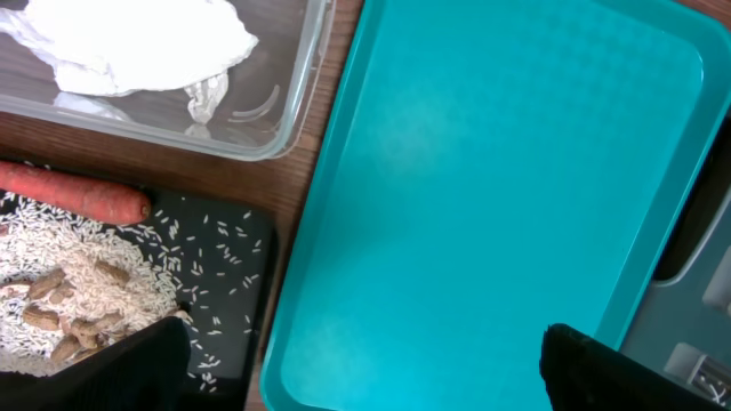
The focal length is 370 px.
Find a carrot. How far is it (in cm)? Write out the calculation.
Location: (105, 201)
Opposite edges: (70, 211), (77, 176)
Size in the image = sqrt((77 - 70)^2 + (211 - 176)^2) = 36 px
Physical size: about 2.4 cm
Depth = focal length * physical size / size in the image = 370 * 2.4 / 36 = 24.7 cm
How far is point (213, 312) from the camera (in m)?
0.295
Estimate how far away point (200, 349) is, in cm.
30.0
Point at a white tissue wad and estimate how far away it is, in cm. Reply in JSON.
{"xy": [120, 47], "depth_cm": 21.9}
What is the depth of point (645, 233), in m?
0.323
